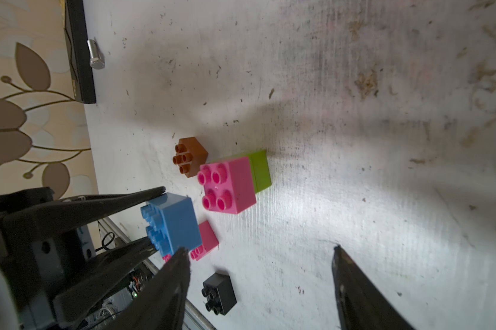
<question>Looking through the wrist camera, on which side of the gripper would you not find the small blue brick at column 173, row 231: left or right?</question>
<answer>Right.</answer>
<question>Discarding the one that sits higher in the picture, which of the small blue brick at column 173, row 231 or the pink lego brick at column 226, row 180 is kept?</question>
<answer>The small blue brick.</answer>
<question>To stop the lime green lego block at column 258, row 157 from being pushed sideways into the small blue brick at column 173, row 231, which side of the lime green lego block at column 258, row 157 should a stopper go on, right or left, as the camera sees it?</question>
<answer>Left.</answer>
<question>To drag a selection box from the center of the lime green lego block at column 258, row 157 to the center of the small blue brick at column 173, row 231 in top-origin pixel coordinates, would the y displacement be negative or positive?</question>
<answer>Positive.</answer>
